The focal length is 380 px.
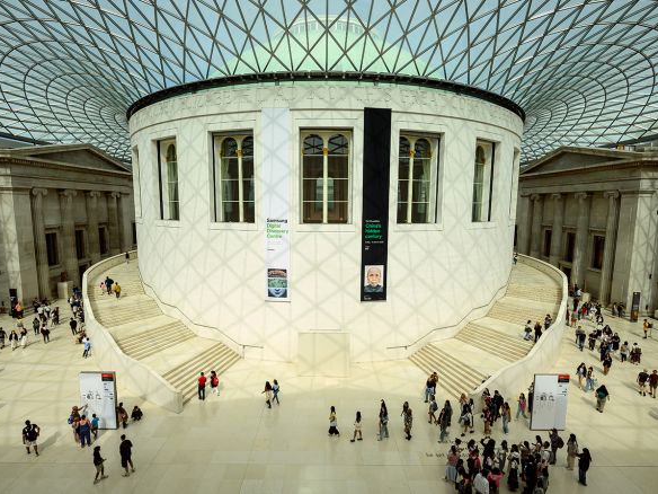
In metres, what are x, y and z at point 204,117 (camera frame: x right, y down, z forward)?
(-6.46, -6.69, 19.43)

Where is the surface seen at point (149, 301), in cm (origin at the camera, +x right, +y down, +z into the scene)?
(-1147, 349, 2388)

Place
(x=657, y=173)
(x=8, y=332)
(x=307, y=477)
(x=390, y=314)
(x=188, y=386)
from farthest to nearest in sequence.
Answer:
(x=657, y=173) > (x=8, y=332) > (x=390, y=314) > (x=188, y=386) > (x=307, y=477)

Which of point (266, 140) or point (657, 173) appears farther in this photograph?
point (657, 173)

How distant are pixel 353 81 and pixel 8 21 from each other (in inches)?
759

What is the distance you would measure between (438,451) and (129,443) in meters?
9.45

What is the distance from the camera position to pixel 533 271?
31566mm

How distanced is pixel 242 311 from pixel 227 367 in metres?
2.84

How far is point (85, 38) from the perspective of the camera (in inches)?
847

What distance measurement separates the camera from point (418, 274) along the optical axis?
19.8m

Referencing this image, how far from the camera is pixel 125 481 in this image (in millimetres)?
10712

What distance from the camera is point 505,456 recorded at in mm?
10931

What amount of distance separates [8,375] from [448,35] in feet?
89.2

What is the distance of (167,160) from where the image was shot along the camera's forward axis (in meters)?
22.3

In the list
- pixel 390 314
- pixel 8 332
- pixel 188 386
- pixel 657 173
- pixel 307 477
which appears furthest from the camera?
pixel 657 173

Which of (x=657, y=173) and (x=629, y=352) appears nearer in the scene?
(x=629, y=352)

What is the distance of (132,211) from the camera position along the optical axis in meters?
45.0

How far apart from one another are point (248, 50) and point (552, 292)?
24517mm

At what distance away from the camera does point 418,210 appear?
2047cm

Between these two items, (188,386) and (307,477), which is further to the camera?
(188,386)

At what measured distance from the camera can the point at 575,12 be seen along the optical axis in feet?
63.6

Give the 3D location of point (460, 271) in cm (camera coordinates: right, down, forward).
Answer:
(733, 135, 2108)

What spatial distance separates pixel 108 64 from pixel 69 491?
23.3 metres
